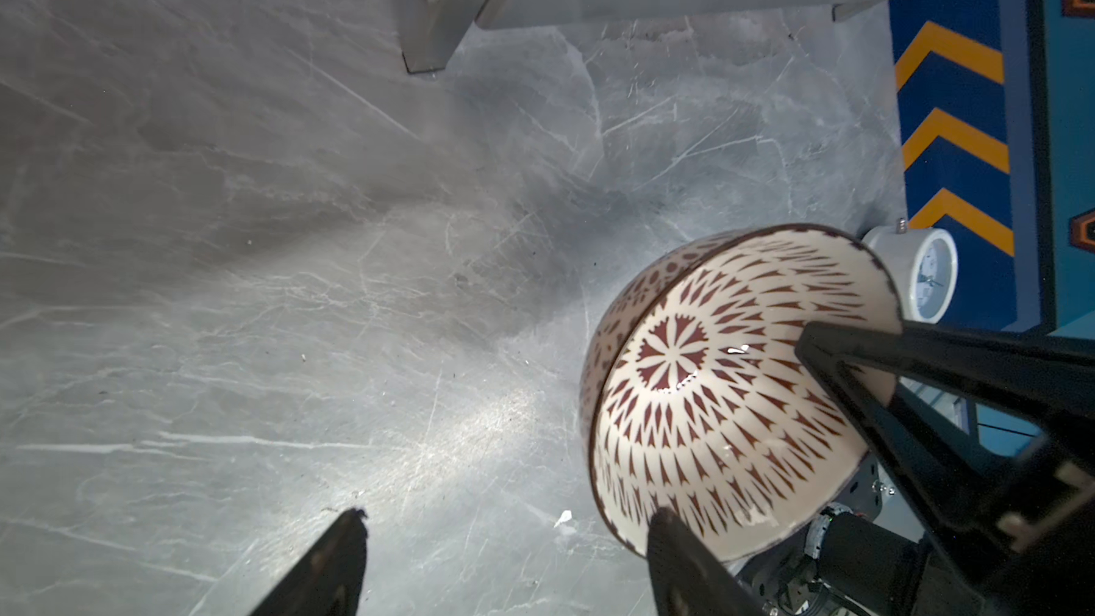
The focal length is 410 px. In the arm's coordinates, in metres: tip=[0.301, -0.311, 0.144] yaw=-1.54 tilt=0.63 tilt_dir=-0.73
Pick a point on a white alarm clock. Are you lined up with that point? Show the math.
White alarm clock: at (919, 254)
Spot straight below the gripper: (399, 398)
Gap right in the image ≈ 0.417 m
Gap up in the image ≈ 0.078 m
Image right, in the arm's axes = (cos(yaw), sin(yaw)) = (cos(-1.54), sin(-1.54)) = (0.031, -1.000)
Image up, in the arm's axes = (-sin(yaw), cos(yaw)) = (1.000, 0.031)
Move = gap right * image right + gap up * image up = 0.417 * (0.031, -1.000) + 0.078 * (1.000, 0.031) = (0.091, -0.415) m
New position = tip + move = (0.301, -0.311) + (0.091, -0.415) = (0.392, -0.726) m
Length of the move = sqrt(0.091^2 + (-0.415)^2) = 0.425 m
Lined up (within 0.02 m)? 0.425 >= 0.02, so no
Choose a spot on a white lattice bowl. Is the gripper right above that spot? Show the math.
White lattice bowl: at (716, 434)
Spot straight below the gripper: (399, 398)
Gap right in the image ≈ 0.114 m
Gap up in the image ≈ -0.006 m
Image right, in the arm's axes = (cos(yaw), sin(yaw)) = (cos(-1.54), sin(-1.54)) = (0.031, -1.000)
Image up, in the arm's axes = (-sin(yaw), cos(yaw)) = (1.000, 0.031)
Move = gap right * image right + gap up * image up = 0.114 * (0.031, -1.000) + (-0.006) * (1.000, 0.031) = (-0.002, -0.114) m
New position = tip + move = (0.301, -0.311) + (-0.002, -0.114) = (0.299, -0.425) m
Length of the move = sqrt((-0.002)^2 + (-0.114)^2) = 0.114 m
Lined up (within 0.02 m)? 0.114 >= 0.02, so no
